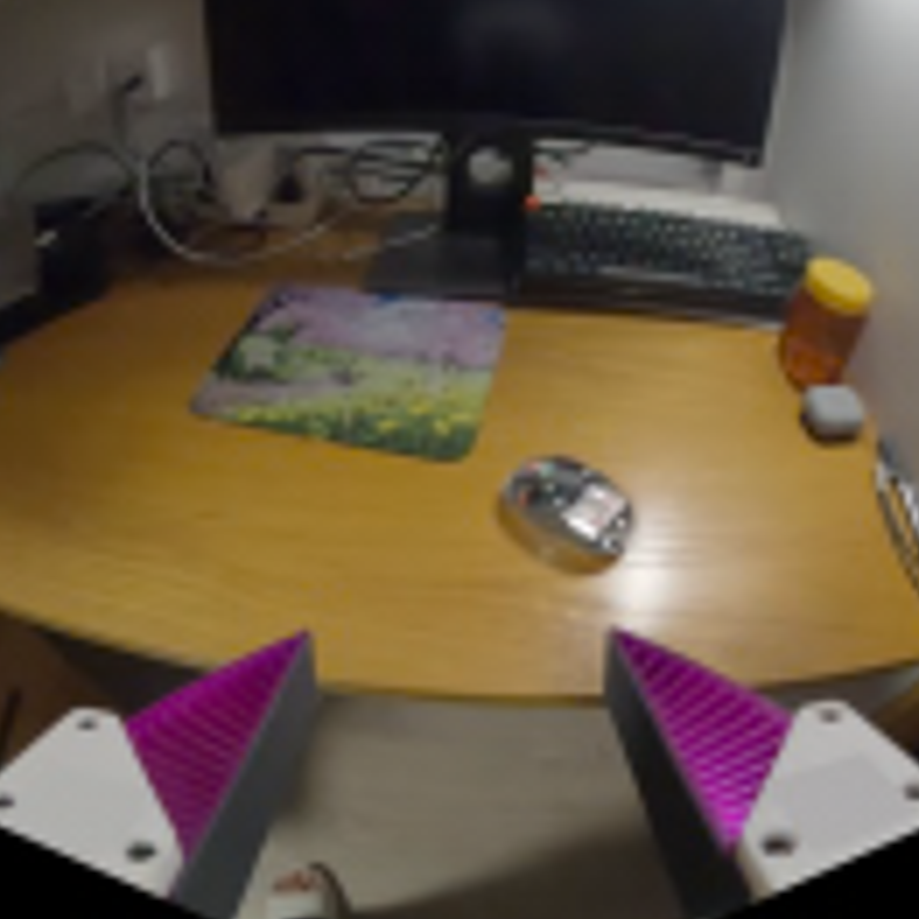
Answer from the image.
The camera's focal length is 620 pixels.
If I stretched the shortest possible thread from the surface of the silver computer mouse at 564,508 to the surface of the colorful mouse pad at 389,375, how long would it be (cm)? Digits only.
5.8
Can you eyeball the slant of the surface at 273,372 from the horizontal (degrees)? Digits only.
2
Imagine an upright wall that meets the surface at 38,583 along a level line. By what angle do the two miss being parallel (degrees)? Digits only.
90
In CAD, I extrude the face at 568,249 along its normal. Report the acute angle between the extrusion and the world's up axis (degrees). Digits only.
13
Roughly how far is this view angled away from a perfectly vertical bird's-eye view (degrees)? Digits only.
41
